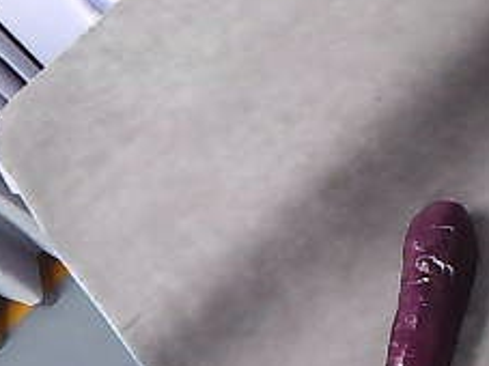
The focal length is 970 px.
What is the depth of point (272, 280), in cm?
65.4
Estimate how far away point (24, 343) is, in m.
1.874
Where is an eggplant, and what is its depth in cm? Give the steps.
Position in the image: (436, 252)
Opposite edges: (391, 336), (455, 346)
Apparent size = sqrt((455 - 391)^2 + (346 - 336)^2) = 65 px
True size: about 3.7 cm
Depth = focal length * true size / apparent size = 970 * 3.7 / 65 = 55.2 cm
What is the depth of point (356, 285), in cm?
62.1
